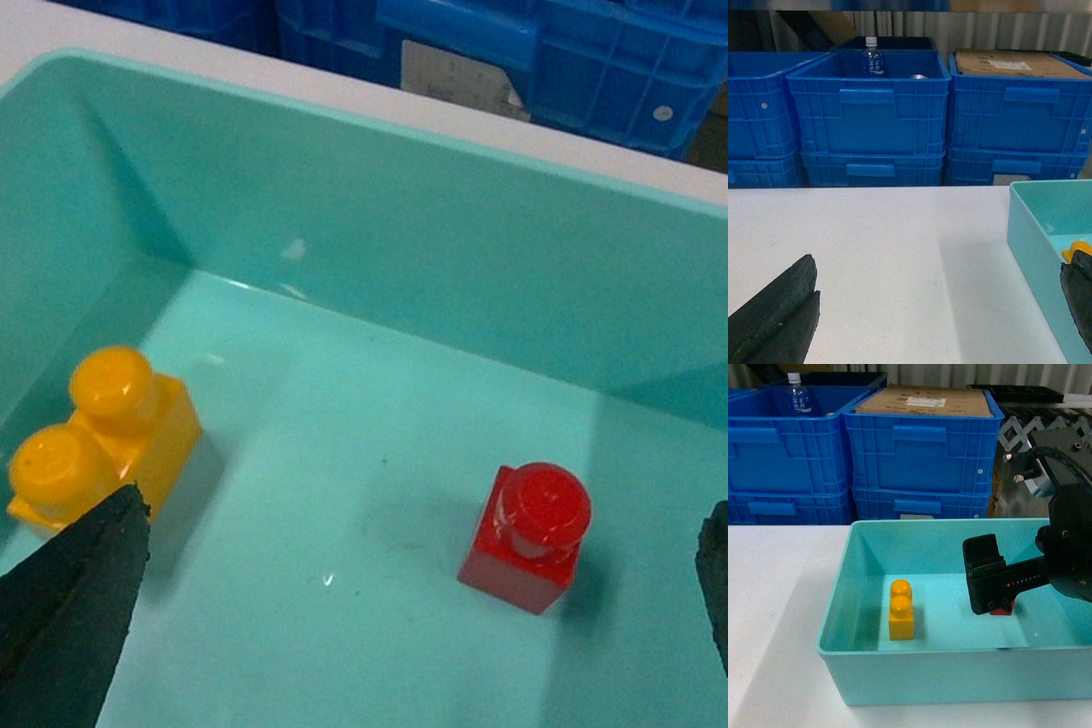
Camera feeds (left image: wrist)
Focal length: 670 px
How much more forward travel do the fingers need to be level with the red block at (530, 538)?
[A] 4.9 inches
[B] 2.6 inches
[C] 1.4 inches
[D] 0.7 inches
[B]
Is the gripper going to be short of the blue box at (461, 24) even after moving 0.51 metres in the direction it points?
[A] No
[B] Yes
[A]
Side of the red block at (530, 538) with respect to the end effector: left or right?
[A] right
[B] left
[A]
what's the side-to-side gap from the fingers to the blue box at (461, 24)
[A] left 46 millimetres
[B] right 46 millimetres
[B]
